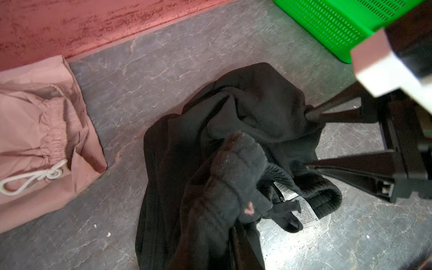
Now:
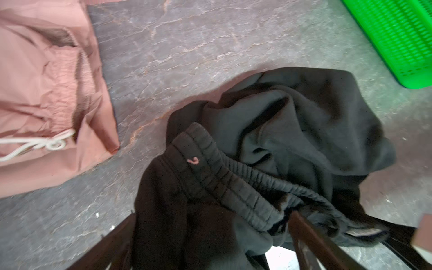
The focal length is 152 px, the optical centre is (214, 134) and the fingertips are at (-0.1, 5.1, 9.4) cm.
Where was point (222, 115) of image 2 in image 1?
[181, 122]
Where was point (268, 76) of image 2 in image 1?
[219, 82]
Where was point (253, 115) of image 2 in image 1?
[204, 115]
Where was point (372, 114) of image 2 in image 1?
[295, 89]
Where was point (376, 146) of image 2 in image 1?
[297, 112]
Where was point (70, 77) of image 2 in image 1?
[60, 120]
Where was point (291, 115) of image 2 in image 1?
[229, 107]
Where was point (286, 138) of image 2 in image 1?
[227, 124]
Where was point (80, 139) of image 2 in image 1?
[73, 166]
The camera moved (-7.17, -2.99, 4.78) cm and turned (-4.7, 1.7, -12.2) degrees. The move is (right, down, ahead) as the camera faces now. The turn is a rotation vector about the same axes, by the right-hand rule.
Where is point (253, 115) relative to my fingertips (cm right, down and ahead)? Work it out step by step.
Match in image 1: (204, 115)
Lens distortion: small
With the camera's turn undone = (204, 115) rotated by (4.7, -1.7, 12.2) degrees = (205, 100)
Parallax in x = 205 - 253 = -48 px
Pixels from centre = 205 - 214 = -9 px
Depth = (focal length · move right - pixels from centre · move ahead) / parallax = (152 · (-7.17) - (-9) · 4.78) / (-48) = (-1089.84 - (-43.02)) / (-48) = -1046.82 / (-48) = 21.8 cm
Right of the camera ≈ 5.7 cm
Down from the camera ≈ -2.5 cm
From the fingertips = (right, down, depth) - fingertips = (5.7, -2.5, 21.8) - (-0.1, 5.1, 9.4) = (5.8, -7.6, 12.4) cm
Is that point where the fingertips would close? no
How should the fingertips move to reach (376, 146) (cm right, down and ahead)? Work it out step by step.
Match in image 1: (297, 112)
Lens distortion: small
With the camera's turn undone = (297, 112) rotated by (4.7, -1.7, 12.2) degrees = (296, 117)
Parallax in x = 296 - 376 = -80 px
Pixels from centre = 296 - 214 = 82 px
Depth = (focal length · move right - pixels from centre · move ahead) / parallax = (152 · (-7.17) - 82 · 4.78) / (-80) = (-1089.84 - 391.96) / (-80) = -1481.8 / (-80) = 18.5 cm
Right of the camera = (x - centre x) · depth / focal length = (376 - 214) · 18.5 / 152 = 19.7 cm
Down from the camera = (y - centre y) · depth / focal length = (146 - 134) · 18.5 / 152 = 1.5 cm
From the fingertips = (right, down, depth) - fingertips = (19.7, 1.5, 18.5) - (-0.1, 5.1, 9.4) = (19.8, -3.6, 9.1) cm
Is that point where the fingertips would close? no
